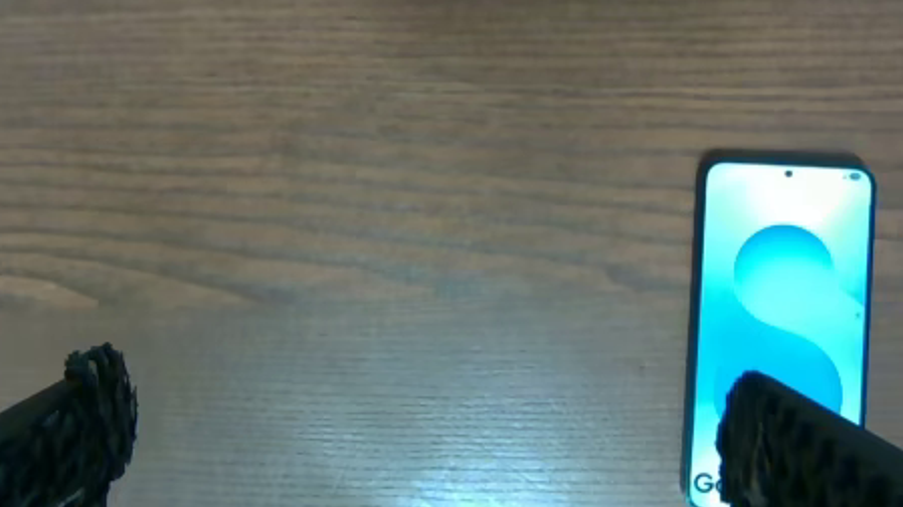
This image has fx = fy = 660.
Measured only along the gripper's pointing direction, how far away from the fingertips is the phone?
A) 3.1 inches
B) 6.4 inches
-> B) 6.4 inches
How far sideways must you move the gripper to be aligned with the phone?
A) 6.2 inches right
B) 6.2 inches left
-> A) 6.2 inches right
